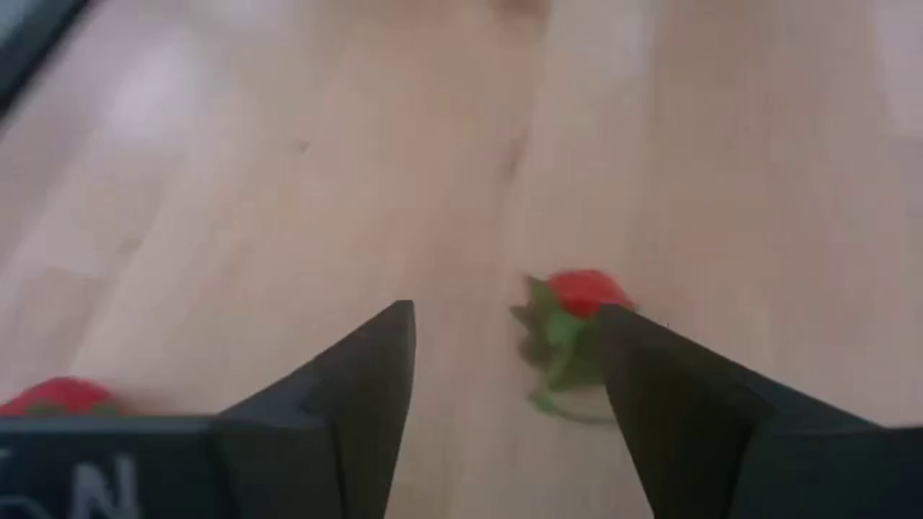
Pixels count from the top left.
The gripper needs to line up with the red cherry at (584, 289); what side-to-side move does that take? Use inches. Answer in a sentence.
Laterally, the red cherry at (584, 289) lies away from the gripper tips by 1.1 inches right.
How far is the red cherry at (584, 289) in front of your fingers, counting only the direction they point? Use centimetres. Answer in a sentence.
The axial distance from the jaws to the red cherry at (584, 289) is 3.6 centimetres.
